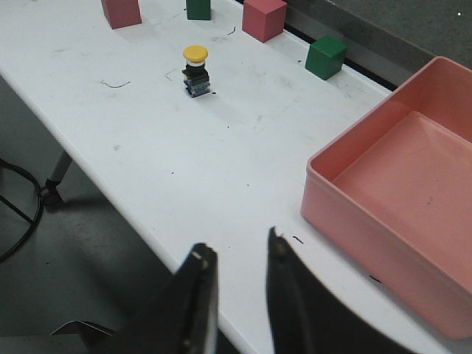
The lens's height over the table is 41.9 centimeters.
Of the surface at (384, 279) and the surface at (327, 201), the surface at (384, 279) is lower.
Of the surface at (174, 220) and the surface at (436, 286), the surface at (174, 220) is lower.
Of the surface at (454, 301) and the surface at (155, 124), the surface at (155, 124) is lower.
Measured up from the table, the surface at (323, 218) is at 3.8 centimeters.
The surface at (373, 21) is 9.6 centimeters above the table.
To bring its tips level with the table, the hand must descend 30.6 centimeters.
